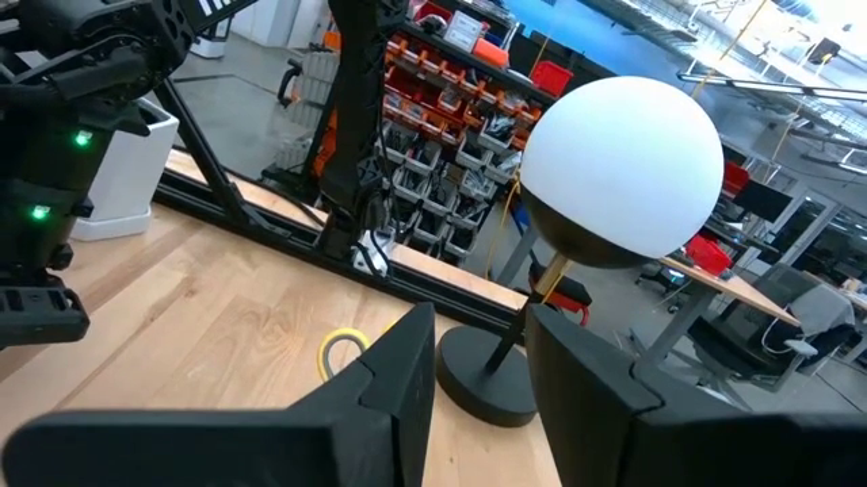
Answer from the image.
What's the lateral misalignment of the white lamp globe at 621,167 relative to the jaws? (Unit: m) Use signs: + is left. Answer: -0.159
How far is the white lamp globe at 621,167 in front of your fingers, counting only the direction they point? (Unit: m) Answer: 0.303
